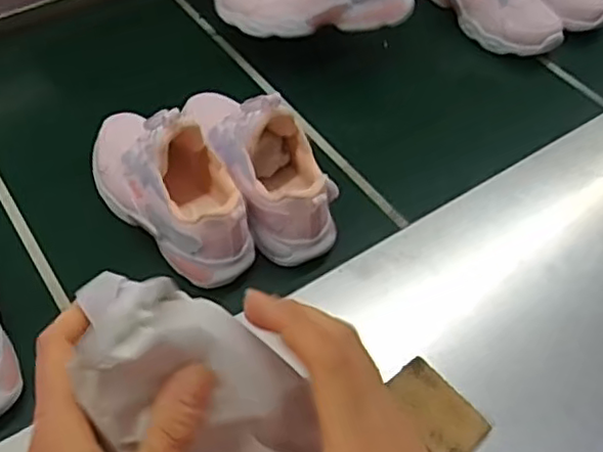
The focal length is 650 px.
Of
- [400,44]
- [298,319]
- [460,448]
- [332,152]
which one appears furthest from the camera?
[400,44]

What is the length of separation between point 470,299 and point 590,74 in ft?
1.345

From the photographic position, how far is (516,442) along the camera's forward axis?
1.640 feet

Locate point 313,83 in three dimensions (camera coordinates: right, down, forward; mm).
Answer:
(16, -198, 900)

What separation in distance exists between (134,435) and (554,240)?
465mm

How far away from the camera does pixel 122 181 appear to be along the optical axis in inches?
22.94

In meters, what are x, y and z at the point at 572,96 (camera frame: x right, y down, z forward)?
(0.314, -0.152, 0.793)

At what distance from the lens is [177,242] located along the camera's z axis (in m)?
0.552

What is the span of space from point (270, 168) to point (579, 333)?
0.974 ft

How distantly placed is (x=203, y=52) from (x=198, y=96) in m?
0.263

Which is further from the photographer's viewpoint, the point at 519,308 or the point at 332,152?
the point at 332,152

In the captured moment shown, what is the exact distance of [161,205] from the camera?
541mm

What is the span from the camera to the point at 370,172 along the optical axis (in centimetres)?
90.7

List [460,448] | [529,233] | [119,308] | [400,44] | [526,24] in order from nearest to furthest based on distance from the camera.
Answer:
[119,308] → [460,448] → [529,233] → [526,24] → [400,44]

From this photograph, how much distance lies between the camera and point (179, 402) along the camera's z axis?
0.815 ft

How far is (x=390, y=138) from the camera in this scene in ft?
2.948

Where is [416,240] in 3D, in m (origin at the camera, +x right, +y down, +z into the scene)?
(0.101, 0.013, 0.597)

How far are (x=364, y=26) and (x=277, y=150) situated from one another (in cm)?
20.6

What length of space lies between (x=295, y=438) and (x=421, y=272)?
0.321m

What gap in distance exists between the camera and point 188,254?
1.801 feet

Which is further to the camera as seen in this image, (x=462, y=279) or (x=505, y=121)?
(x=505, y=121)

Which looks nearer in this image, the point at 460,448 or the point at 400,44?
the point at 460,448

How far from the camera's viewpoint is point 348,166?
0.680m
